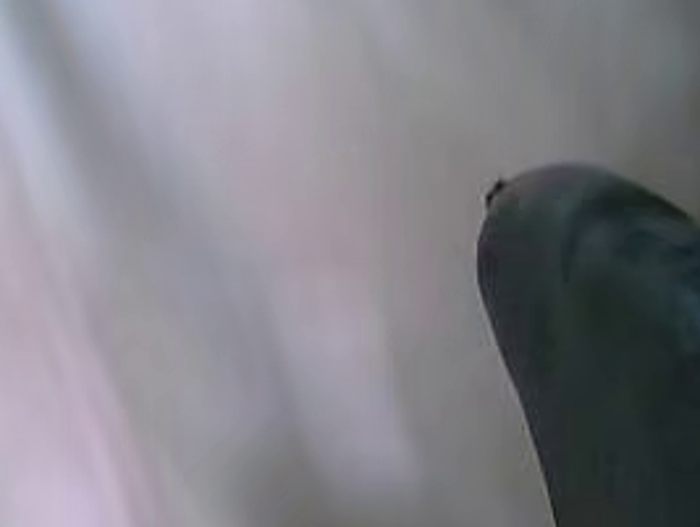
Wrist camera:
**Question:** Camera-to-spot at pixel (213, 182) range? Answer in a sentence.
**Answer:** The spot at pixel (213, 182) sits about 0.177 m away.

**Question:** Camera-to-spot at pixel (35, 373) range? Answer in a sentence.
**Answer:** The spot at pixel (35, 373) sits about 0.164 m away.

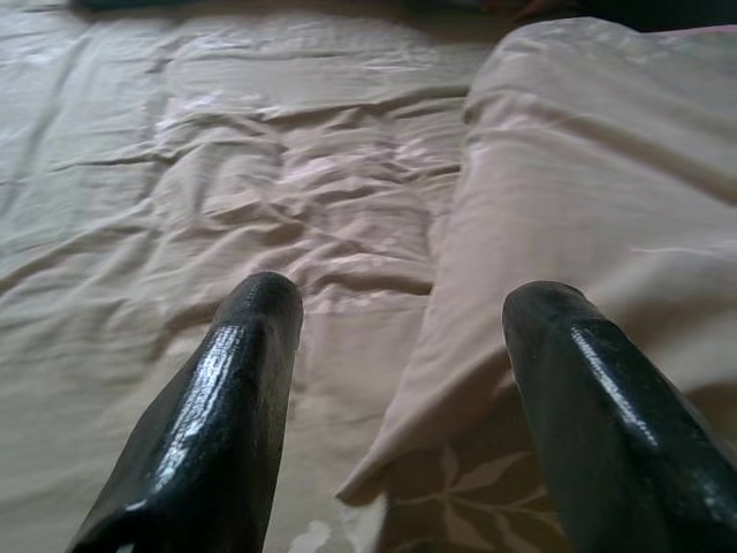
**Question:** Camera-to-spot at pixel (243, 250) range? Answer in a sentence.
**Answer:** The spot at pixel (243, 250) sits about 0.446 m away.

**Question:** Camera-to-spot at pixel (694, 179) range? Answer in a sentence.
**Answer:** The spot at pixel (694, 179) sits about 0.352 m away.

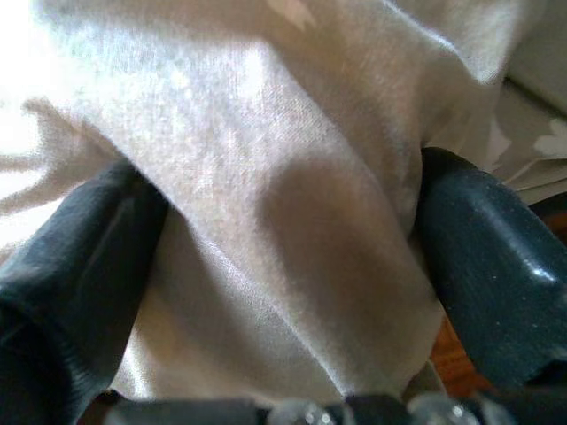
**Question:** Camera-to-spot at pixel (395, 46) range? Answer in a sentence.
**Answer:** The spot at pixel (395, 46) sits about 0.071 m away.

**Question:** Camera-to-spot at pixel (349, 335) range? Answer in a sentence.
**Answer:** The spot at pixel (349, 335) sits about 0.068 m away.

